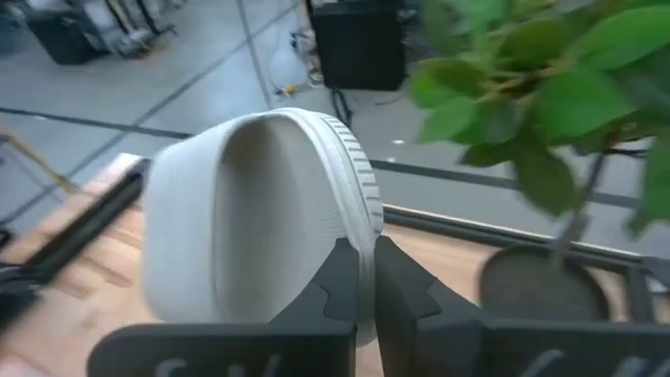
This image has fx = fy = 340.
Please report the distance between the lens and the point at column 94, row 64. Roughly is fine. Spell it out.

fourteen feet

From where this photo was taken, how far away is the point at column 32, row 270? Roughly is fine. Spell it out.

two feet

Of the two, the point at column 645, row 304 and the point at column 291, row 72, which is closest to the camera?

the point at column 645, row 304

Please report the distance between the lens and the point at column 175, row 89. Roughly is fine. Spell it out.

eleven feet

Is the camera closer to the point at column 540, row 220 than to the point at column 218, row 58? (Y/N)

Y

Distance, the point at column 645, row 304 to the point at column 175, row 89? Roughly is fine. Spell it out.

twelve feet

